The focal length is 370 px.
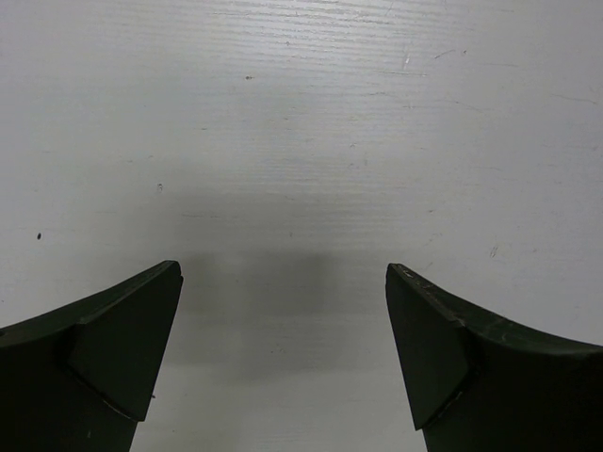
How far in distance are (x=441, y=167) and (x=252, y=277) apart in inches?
4.88

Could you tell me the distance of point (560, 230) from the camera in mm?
218

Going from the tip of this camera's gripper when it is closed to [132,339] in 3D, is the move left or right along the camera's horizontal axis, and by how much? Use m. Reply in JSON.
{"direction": "left", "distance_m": 0.043}

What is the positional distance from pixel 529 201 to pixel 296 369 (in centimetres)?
17.3

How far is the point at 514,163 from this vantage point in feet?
0.67

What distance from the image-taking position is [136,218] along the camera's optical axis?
8.05 inches

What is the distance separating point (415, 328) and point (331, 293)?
0.11 m

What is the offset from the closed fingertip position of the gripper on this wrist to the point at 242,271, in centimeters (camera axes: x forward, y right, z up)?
(6.7, -2.5, -0.8)

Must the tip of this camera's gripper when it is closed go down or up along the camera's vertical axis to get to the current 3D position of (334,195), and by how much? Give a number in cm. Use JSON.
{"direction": "up", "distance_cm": 3.6}

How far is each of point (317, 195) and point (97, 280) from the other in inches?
5.38

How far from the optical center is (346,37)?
7.19 inches

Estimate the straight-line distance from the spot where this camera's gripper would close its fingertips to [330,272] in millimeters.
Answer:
75

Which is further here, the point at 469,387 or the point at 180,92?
the point at 180,92

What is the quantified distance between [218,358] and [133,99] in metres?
0.16

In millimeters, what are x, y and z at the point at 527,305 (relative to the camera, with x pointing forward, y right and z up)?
(231, 147, -48)

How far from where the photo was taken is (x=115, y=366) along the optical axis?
0.10 metres

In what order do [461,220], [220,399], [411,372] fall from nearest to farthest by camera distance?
[411,372] < [461,220] < [220,399]

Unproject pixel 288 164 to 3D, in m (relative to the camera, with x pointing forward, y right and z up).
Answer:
(0.200, -0.003, 0.035)

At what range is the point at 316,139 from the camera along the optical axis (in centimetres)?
19.6

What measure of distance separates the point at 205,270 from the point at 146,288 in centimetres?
9.7

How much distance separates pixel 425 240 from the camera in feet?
0.71

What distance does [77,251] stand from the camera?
0.21 metres

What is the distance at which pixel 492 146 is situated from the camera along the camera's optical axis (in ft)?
0.66

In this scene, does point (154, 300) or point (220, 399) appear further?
point (220, 399)

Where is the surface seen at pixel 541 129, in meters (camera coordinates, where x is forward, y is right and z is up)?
(0.200, 0.135, 0.055)

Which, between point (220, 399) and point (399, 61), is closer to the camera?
point (399, 61)

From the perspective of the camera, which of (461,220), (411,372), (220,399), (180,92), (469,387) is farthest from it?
(220,399)
